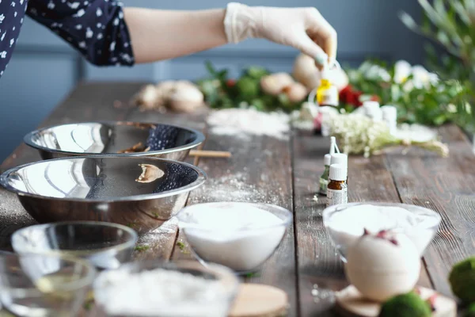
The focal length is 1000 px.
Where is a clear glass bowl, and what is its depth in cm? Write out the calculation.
Location: (78, 242)
Endpoints: (12, 237), (134, 245)
Span in the image = sqrt((134 - 12)^2 + (245 - 237)^2) = 122 px
Real span: about 14.3 cm
Depth = focal length * real span / span in the image = 1000 * 14.3 / 122 = 117.2 cm
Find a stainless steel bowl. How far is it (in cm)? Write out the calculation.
Location: (114, 139)
Endpoints: (24, 139), (203, 139)
Span in the image = 203 - 24 = 179 px
Real span: about 30.0 cm
Depth = focal length * real span / span in the image = 1000 * 30.0 / 179 = 167.6 cm
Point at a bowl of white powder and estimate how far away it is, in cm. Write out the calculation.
Location: (378, 221)
Endpoints: (323, 223), (439, 223)
Span in the image = 439 - 323 = 116 px
Real span: about 14.6 cm
Depth = focal length * real span / span in the image = 1000 * 14.6 / 116 = 125.9 cm
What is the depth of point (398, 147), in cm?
197.2
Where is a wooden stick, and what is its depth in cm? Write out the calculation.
Location: (210, 154)
Endpoints: (189, 153), (230, 154)
Span in the image = sqrt((230 - 189)^2 + (154 - 153)^2) = 41 px
Real span: about 7.6 cm
Depth = focal length * real span / span in the image = 1000 * 7.6 / 41 = 185.4 cm
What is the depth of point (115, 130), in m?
1.707
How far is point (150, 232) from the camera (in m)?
1.351
